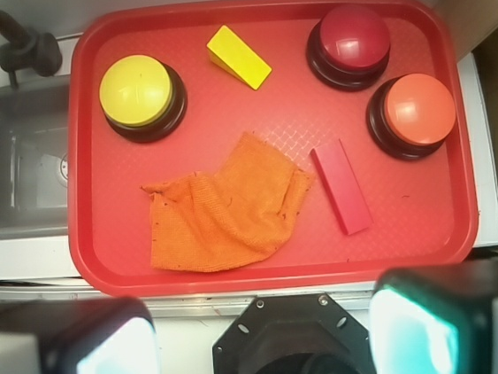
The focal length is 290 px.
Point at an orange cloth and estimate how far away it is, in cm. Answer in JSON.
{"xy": [226, 206], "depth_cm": 27.7}
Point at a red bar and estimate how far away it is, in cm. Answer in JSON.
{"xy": [342, 184], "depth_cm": 29.1}
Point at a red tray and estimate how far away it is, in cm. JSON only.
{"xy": [416, 233], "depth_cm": 29.9}
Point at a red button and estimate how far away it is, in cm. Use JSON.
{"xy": [353, 42], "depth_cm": 27.9}
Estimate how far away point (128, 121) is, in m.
0.270
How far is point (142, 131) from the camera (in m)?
0.284
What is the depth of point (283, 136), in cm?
30.3
